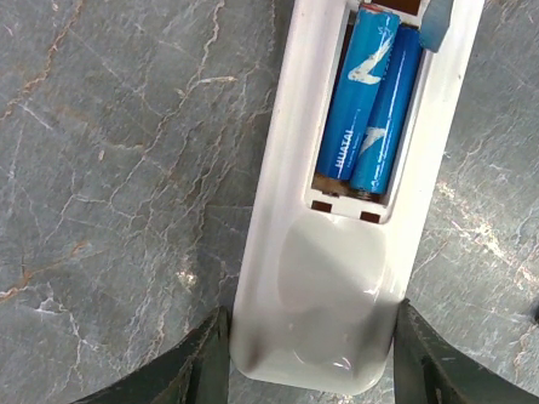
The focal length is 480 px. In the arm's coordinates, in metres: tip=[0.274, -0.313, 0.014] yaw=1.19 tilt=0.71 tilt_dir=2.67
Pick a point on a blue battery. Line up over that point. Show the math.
Blue battery: pixel (376, 27)
Going straight down, the gripper lands at: (314, 320)
Gap right in the image ≈ 0.014 m
Gap up in the image ≈ 0.080 m
Image right, in the arm's axes = (cos(yaw), sin(yaw)) = (cos(1.19), sin(1.19)) = (0.372, 0.928)
Image up, in the arm's axes = (-sin(yaw), cos(yaw)) = (-0.928, 0.372)
Move = gap right * image right + gap up * image up = 0.014 * (0.372, 0.928) + 0.080 * (-0.928, 0.372) = (-0.069, 0.043) m
Target = tip + move = (0.274, -0.313) + (-0.069, 0.043) = (0.205, -0.270) m
Length of the move = sqrt((-0.069)^2 + 0.043^2) = 0.081 m
Lined up to begin with (within 0.02 m)? 0.081 >= 0.02, so no
